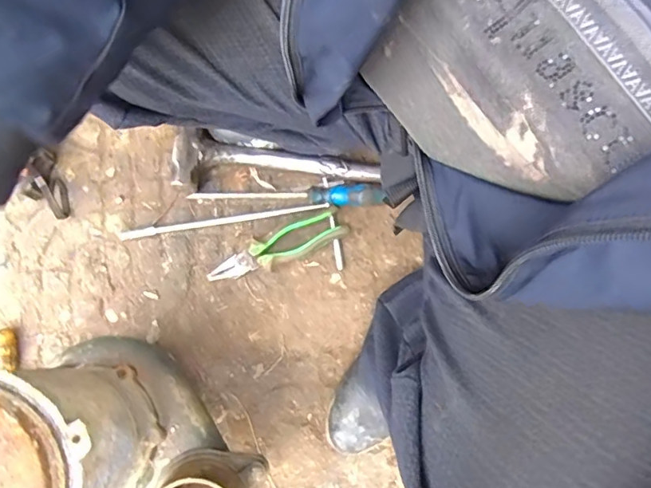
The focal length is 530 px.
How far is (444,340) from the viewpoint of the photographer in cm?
35.5

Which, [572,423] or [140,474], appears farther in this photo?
[140,474]

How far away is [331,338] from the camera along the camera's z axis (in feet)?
2.380

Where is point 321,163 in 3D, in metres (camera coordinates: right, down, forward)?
(-0.007, -0.110, 0.726)

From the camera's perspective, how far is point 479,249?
0.320 metres

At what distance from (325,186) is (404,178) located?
1.027ft

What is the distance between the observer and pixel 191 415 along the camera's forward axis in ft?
1.905

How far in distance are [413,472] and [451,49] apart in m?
0.235

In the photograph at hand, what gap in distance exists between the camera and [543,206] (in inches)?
12.02

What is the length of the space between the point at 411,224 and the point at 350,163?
0.296 metres

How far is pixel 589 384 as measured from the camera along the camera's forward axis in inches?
11.22

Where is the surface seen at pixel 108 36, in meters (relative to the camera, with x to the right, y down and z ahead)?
(-0.116, -0.111, 0.276)

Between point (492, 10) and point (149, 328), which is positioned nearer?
point (492, 10)

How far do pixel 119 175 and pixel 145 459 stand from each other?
0.391 metres

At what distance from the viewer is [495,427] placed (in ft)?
0.941

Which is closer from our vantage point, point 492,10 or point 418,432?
point 492,10

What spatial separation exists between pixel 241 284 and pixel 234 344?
8.1 cm

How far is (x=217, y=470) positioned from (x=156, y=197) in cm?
38.1

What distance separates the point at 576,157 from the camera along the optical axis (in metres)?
0.241

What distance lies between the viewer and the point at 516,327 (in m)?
0.323

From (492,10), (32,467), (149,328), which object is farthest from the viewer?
(149,328)

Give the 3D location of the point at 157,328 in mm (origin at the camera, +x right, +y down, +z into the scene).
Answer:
(-229, 115, 708)

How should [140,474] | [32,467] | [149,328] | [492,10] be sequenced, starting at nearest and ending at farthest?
[492,10] < [32,467] < [140,474] < [149,328]
